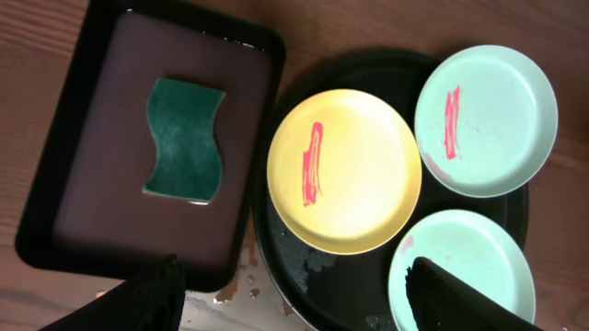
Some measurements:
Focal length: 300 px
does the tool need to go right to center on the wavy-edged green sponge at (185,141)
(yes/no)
no
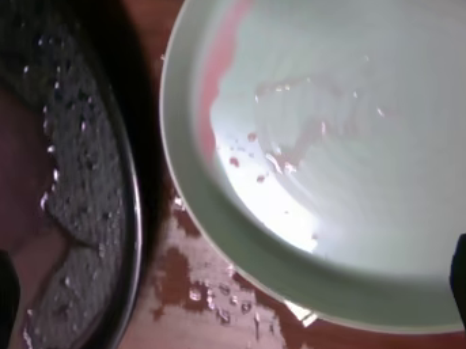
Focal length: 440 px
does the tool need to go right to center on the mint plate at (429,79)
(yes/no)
yes
